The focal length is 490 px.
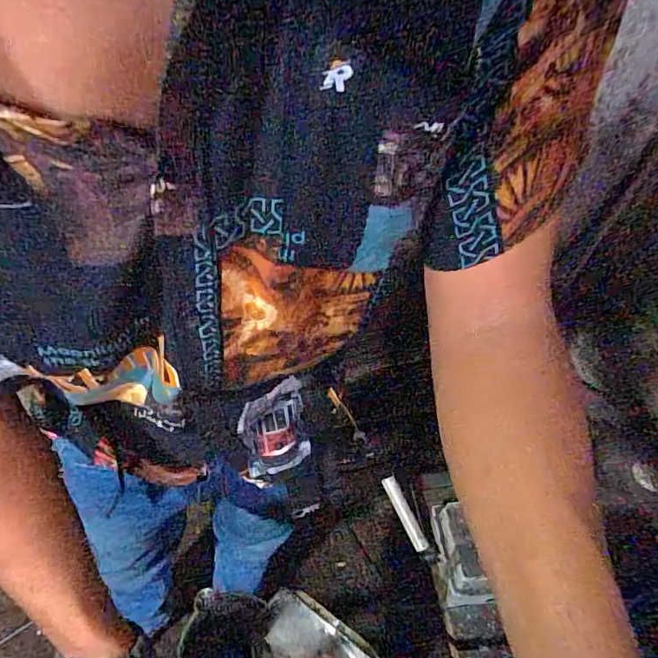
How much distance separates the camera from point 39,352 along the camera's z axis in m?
0.269

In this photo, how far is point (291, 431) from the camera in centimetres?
49.1

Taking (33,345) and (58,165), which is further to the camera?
(33,345)

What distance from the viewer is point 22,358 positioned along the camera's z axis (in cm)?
27.1

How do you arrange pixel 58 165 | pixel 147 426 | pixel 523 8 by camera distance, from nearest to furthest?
1. pixel 58 165
2. pixel 523 8
3. pixel 147 426

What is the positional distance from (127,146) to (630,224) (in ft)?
0.787

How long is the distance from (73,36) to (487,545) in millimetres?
269

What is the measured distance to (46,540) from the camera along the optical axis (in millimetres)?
326

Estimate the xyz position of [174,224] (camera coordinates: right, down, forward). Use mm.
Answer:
(-71, -47, 226)

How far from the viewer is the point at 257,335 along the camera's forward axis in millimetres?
302

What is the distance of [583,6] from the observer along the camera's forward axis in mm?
226

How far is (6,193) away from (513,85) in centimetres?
22.7

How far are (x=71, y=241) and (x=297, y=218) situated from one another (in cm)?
10.5

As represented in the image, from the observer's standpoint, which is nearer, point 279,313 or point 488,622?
point 279,313

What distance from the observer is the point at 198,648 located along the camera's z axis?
0.505 m

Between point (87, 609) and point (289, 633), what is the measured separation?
23.5 centimetres

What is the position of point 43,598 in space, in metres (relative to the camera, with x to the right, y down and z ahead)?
(-0.202, 0.190, 0.315)

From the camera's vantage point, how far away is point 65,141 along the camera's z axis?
19.1cm

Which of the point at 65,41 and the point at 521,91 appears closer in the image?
the point at 65,41

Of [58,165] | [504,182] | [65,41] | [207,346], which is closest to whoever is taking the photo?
[65,41]

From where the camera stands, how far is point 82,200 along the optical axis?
0.209 metres

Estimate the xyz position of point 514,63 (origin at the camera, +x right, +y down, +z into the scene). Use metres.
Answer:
(0.083, -0.118, 0.237)

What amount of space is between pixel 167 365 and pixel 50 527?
16.3 centimetres
